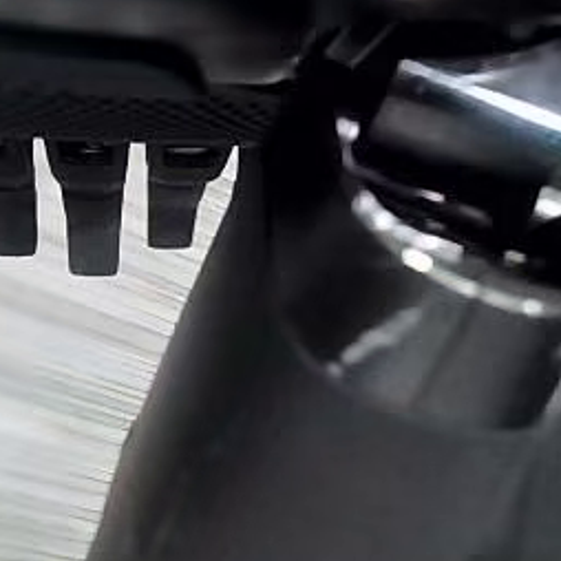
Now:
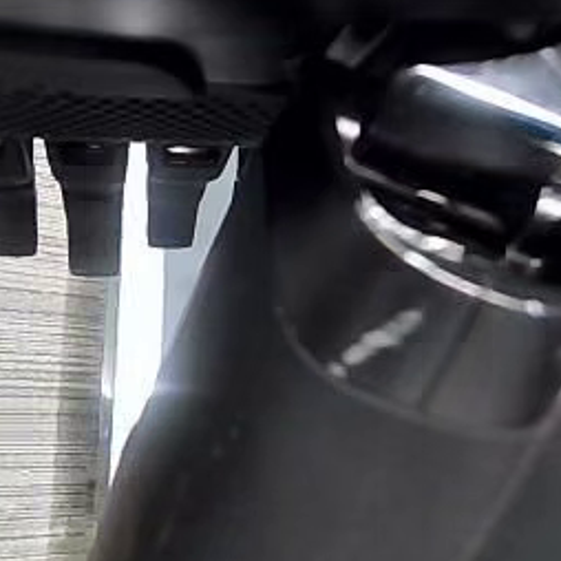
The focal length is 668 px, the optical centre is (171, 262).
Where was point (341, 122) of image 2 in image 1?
on the gripper
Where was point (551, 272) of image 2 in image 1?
on the gripper
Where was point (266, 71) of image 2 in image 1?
on the gripper
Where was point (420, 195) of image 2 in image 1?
on the gripper
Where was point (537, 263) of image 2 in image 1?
on the gripper
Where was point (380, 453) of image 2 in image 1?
on the gripper
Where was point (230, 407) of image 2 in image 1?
on the gripper
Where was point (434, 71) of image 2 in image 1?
moved
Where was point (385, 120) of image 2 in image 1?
on the gripper
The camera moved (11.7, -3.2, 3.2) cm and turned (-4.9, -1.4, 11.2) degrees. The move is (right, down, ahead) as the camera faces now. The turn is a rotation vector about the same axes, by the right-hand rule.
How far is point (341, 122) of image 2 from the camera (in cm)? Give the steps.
Same point in image 1: it moves with the camera, so can't triangulate
Estimated depth: about 6.1 cm
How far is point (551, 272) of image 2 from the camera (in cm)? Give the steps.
Same point in image 1: it moves with the camera, so can't triangulate
Estimated depth: about 6.0 cm
